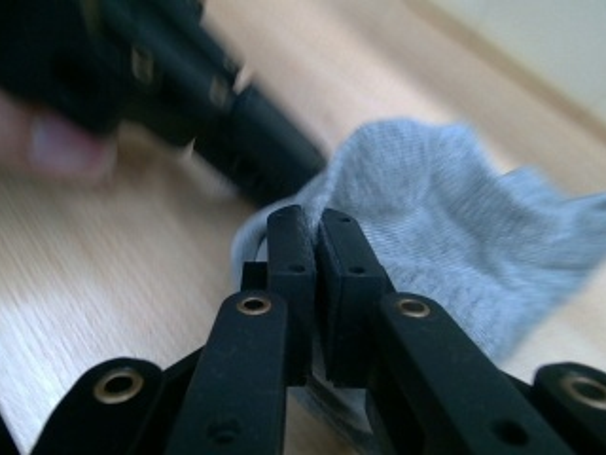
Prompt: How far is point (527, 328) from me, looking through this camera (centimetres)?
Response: Roughly 11.0 cm.

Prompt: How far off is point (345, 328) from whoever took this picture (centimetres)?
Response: I'd say 7.5 cm.

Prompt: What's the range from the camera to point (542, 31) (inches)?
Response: Around 6.5 in.

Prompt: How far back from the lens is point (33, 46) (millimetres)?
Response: The camera is 70 mm from point (33, 46).

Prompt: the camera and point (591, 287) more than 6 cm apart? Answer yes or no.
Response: yes

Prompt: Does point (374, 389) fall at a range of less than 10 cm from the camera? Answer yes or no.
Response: yes

